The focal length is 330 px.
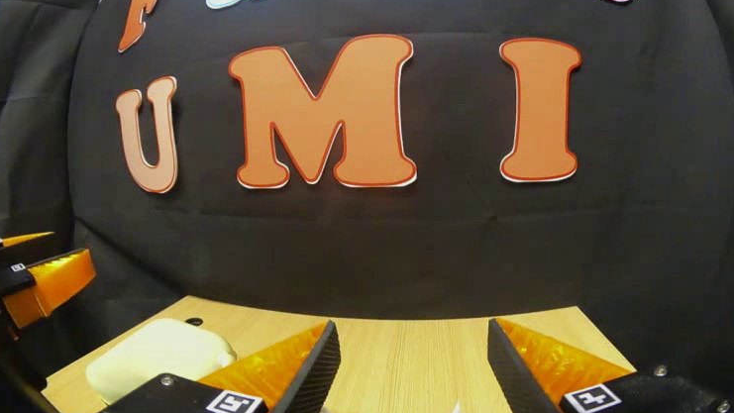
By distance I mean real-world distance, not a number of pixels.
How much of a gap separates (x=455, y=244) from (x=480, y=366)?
0.286 m

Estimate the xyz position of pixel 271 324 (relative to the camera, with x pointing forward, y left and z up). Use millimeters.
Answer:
(726, 243, -335)

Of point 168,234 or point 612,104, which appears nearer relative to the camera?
point 612,104

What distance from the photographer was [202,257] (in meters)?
0.732

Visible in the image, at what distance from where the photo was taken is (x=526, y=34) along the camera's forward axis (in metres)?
0.441

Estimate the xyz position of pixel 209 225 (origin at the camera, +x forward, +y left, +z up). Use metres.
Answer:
(0.687, 0.372, -0.055)

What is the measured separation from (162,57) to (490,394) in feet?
3.402

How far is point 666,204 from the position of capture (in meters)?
0.479

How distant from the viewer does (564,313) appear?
618 mm

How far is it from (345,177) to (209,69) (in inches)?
15.54

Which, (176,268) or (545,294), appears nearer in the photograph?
(545,294)

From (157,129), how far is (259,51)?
0.327 meters

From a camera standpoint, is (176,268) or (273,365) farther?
(176,268)

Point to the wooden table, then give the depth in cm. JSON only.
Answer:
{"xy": [392, 360], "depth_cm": 57.0}

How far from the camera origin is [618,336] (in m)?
0.588

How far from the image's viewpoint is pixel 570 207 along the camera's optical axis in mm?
544

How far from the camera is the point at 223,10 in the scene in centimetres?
51.0

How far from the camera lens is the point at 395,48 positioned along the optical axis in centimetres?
48.5
